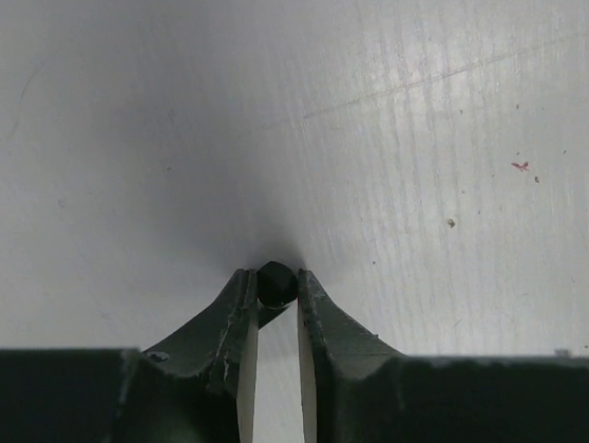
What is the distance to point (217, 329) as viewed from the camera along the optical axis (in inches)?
3.49

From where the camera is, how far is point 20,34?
11.8cm

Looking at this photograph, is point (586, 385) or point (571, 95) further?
point (571, 95)

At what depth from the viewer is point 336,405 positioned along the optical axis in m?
0.049

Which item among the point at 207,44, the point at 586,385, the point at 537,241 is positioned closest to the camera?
the point at 586,385

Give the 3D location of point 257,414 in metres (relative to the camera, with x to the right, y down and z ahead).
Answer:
(-0.017, 0.085, 0.180)

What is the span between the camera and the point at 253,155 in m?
0.132

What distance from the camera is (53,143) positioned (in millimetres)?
131

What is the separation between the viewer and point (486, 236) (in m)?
0.144

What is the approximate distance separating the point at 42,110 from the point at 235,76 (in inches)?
2.45

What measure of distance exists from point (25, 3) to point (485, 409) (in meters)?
0.145

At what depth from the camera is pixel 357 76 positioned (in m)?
0.123

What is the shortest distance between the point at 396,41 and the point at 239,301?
8.5 centimetres

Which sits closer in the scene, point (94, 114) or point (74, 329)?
point (94, 114)

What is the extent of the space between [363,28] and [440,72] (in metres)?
0.026

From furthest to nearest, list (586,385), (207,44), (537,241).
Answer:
1. (537,241)
2. (207,44)
3. (586,385)

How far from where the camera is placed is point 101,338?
16.3 cm

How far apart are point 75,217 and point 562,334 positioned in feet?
0.611

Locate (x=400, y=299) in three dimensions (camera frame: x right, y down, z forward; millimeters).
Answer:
(39, 29, 155)

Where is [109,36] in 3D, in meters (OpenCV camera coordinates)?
(-0.054, -0.054, 0.118)

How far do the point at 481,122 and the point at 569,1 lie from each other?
0.036 meters

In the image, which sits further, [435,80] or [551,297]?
[551,297]

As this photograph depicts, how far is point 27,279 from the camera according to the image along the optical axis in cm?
15.2
